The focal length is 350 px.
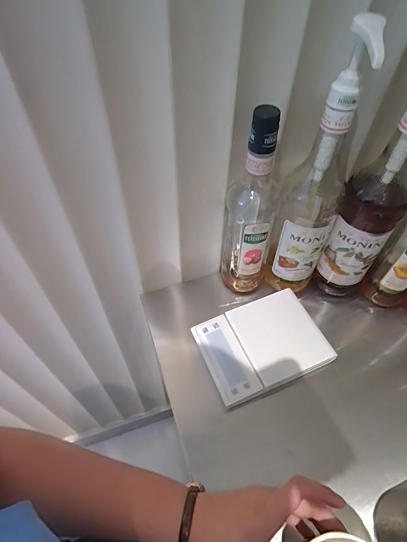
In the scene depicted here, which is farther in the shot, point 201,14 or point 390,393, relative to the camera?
point 390,393

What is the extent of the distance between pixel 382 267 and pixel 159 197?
14.54 inches

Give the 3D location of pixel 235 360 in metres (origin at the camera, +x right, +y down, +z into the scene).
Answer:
(0.046, 0.129, 0.499)

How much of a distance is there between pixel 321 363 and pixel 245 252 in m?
0.196

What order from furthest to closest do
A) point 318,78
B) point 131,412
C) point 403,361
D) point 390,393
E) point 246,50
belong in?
point 131,412 → point 390,393 → point 403,361 → point 318,78 → point 246,50

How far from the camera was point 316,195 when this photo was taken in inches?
18.45

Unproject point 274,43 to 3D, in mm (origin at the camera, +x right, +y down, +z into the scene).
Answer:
(74, -235, 356)

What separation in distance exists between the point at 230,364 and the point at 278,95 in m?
0.358

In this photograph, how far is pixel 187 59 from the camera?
0.359 metres

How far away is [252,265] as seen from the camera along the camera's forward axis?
550 mm

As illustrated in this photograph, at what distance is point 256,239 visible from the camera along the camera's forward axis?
497 millimetres

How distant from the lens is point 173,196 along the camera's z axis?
0.515 m

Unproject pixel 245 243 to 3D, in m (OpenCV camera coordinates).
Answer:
(0.061, -0.041, 0.504)

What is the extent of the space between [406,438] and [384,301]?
40.8 centimetres

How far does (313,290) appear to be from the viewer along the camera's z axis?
62.3 cm

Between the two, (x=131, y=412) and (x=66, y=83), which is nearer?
(x=66, y=83)

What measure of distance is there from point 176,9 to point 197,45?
0.054 meters

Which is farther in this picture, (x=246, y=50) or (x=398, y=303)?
(x=398, y=303)

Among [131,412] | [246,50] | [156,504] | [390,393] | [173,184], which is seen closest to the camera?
[156,504]

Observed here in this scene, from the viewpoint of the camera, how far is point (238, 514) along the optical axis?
0.308 meters

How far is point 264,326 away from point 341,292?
162mm

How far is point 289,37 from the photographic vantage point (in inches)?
14.09

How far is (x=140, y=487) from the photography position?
0.310 m
